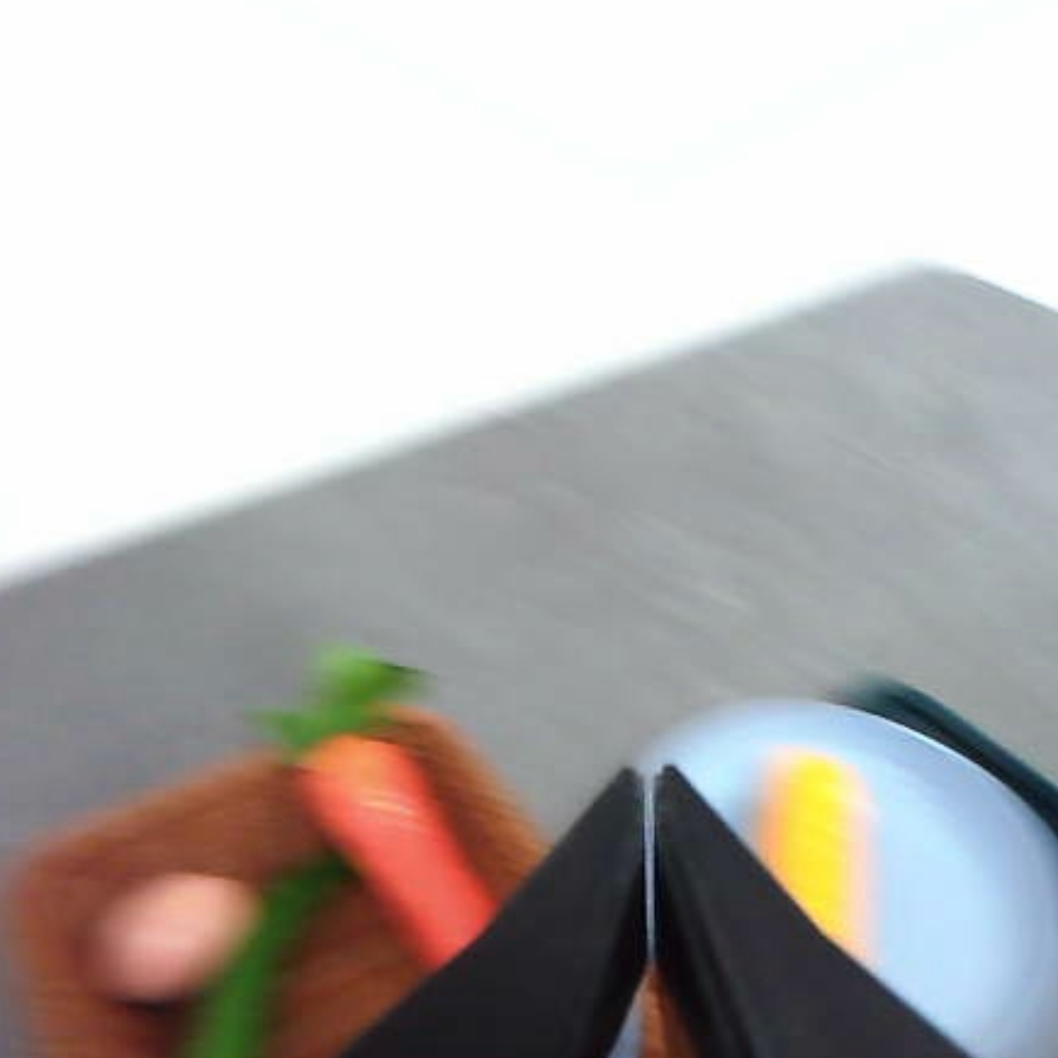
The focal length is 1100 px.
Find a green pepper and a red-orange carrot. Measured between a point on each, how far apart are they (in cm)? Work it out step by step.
Green pepper: pixel (224, 1051), depth ≈ 41.7 cm
Red-orange carrot: pixel (366, 786), depth ≈ 48.2 cm
Gap in the image plane ≈ 9.2 cm
Depth gap = 48.2 - 41.7 = 6.5 cm
Distance = sqrt(gap in the image plane^2 + depth gap^2) = sqrt(9.2^2 + 6.5^2) = 11.3 cm
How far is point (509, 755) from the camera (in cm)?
59.5
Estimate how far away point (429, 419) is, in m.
0.850
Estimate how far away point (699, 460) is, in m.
0.848
